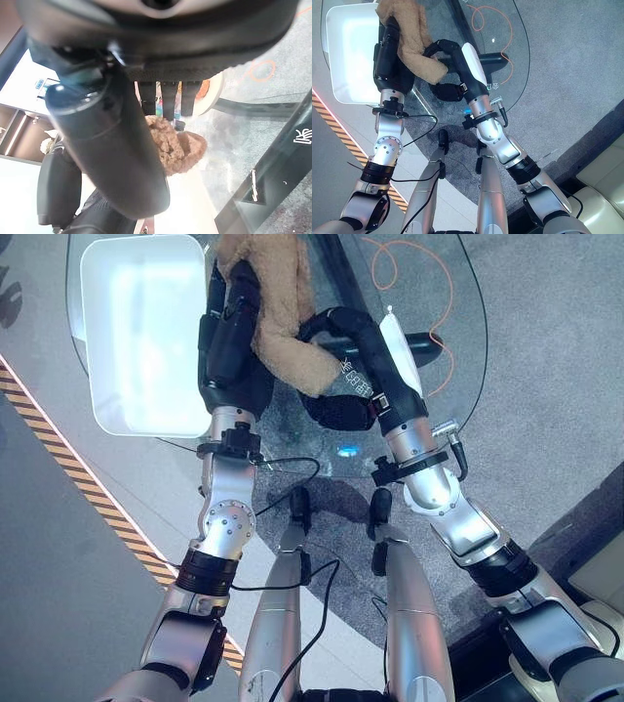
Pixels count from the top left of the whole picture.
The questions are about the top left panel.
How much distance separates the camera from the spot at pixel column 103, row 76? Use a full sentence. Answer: The distance from the camera to the spot at pixel column 103, row 76 is 52 millimeters.
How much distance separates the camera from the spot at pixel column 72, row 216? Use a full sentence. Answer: The distance from the camera to the spot at pixel column 72, row 216 is 149 millimeters.
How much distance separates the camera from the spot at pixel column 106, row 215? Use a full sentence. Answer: The distance from the camera to the spot at pixel column 106, row 215 is 139 millimeters.
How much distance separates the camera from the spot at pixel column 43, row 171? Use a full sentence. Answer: The distance from the camera to the spot at pixel column 43, row 171 is 148 millimeters.
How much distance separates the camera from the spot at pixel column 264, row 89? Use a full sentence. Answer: The distance from the camera to the spot at pixel column 264, row 89 is 586 millimeters.
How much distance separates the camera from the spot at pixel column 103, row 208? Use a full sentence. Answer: The distance from the camera to the spot at pixel column 103, row 208 is 146 millimeters.
